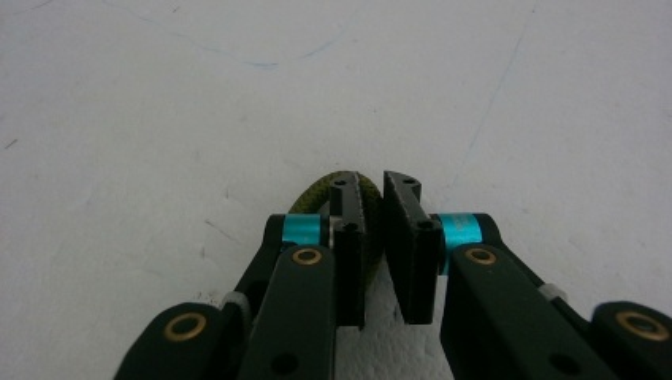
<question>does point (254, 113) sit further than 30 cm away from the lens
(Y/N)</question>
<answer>N</answer>
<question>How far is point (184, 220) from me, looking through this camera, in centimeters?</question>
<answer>That's 11.2 cm.</answer>
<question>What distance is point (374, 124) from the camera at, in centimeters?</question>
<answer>Depth: 13.0 cm.</answer>
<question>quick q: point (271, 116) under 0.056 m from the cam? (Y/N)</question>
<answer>N</answer>
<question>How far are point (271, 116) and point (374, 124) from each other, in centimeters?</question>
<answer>It comes to 3.9 cm.</answer>
